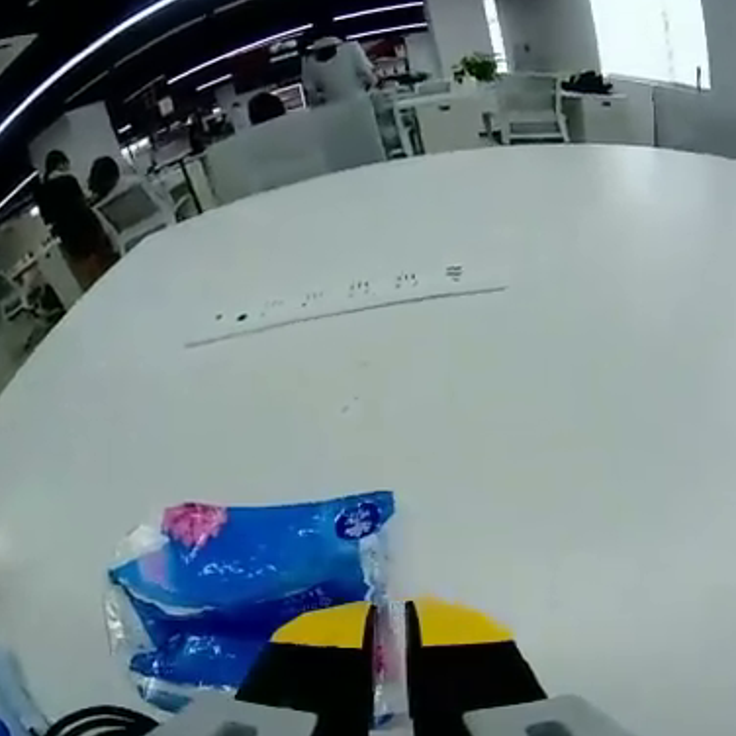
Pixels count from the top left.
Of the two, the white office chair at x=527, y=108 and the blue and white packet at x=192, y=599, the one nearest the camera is the blue and white packet.
